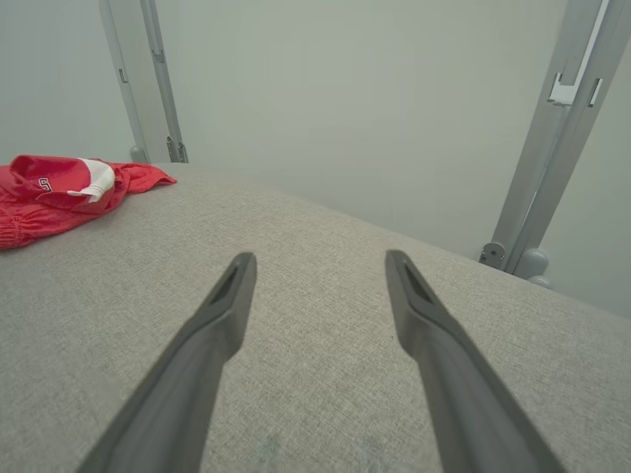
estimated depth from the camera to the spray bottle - No spray bottle in view.
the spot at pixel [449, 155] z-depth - 52 centimetres.
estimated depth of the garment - 31 centimetres.
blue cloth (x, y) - Blue cloth not visible.
